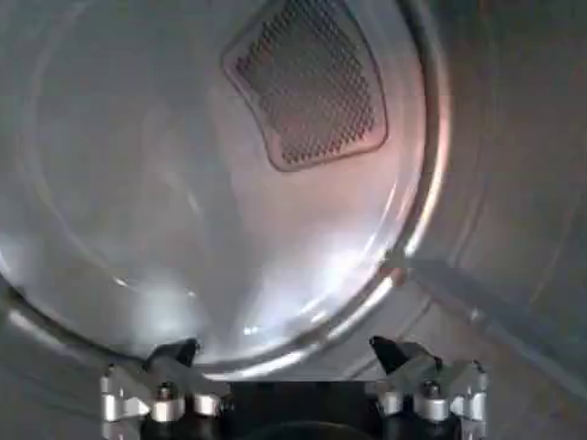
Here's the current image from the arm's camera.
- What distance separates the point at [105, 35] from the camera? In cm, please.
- Estimated at 45.7 centimeters.
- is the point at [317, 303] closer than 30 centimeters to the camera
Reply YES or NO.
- NO
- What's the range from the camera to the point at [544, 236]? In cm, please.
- Close to 42.5 centimeters.
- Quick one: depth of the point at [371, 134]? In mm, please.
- Its depth is about 546 millimeters.
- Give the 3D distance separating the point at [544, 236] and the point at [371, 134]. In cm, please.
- About 23.6 centimeters, straight-line.
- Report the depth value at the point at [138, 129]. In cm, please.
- Somewhere near 49.7 centimeters.
